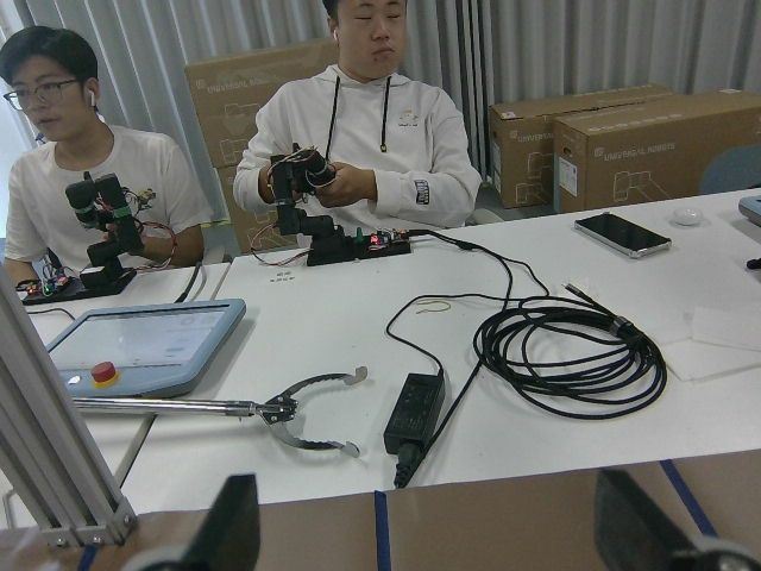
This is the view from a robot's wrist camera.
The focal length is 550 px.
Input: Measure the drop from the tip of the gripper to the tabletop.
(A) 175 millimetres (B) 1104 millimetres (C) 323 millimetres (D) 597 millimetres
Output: C
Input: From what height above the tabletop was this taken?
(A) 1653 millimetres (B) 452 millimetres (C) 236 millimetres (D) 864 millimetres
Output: B
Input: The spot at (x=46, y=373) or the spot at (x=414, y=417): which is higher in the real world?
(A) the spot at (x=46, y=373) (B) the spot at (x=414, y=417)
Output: A
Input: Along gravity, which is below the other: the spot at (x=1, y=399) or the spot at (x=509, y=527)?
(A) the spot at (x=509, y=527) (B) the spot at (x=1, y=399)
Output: A
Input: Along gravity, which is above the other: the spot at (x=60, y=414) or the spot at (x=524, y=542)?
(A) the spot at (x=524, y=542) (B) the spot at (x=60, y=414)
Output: B
